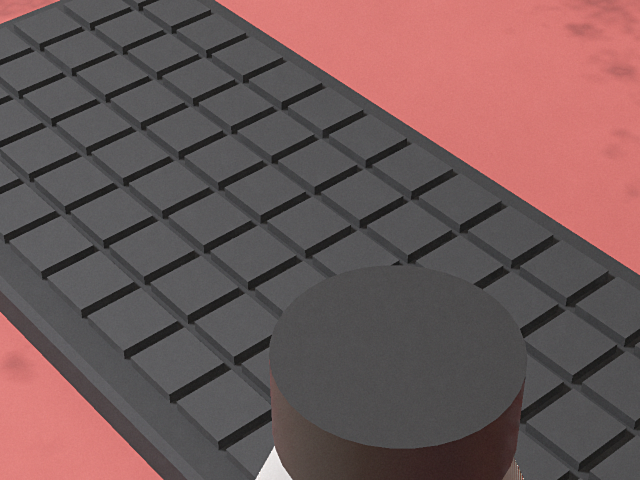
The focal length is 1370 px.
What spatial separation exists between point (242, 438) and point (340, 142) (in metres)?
0.112

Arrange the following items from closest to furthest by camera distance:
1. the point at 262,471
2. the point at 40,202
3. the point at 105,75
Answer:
the point at 262,471 → the point at 40,202 → the point at 105,75

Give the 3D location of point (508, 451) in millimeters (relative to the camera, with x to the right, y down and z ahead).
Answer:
(22, 25, 159)

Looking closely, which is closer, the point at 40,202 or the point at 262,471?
the point at 262,471

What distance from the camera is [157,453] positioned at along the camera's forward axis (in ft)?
1.029

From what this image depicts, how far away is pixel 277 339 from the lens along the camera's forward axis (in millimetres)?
160

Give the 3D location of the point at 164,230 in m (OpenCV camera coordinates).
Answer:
(-0.041, -0.003, 0.364)

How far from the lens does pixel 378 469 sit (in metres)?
0.150

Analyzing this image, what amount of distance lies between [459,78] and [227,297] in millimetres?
141

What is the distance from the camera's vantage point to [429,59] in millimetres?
458

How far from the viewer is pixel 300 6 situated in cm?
48.4

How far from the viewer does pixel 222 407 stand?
31.5cm

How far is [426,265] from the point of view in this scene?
13.88 inches

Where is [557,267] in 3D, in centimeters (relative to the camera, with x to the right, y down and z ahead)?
(6.1, 0.7, 35.1)

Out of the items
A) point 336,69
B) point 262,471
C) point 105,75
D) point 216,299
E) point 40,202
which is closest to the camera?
point 262,471

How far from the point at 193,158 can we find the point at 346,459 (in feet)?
0.805

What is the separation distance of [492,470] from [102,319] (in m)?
0.196

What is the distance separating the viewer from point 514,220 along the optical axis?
1.201ft

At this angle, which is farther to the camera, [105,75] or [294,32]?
[294,32]

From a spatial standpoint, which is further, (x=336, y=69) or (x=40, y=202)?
(x=336, y=69)

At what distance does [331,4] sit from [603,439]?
22.8 centimetres

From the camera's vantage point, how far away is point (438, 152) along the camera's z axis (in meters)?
0.394

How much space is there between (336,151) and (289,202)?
0.026 m
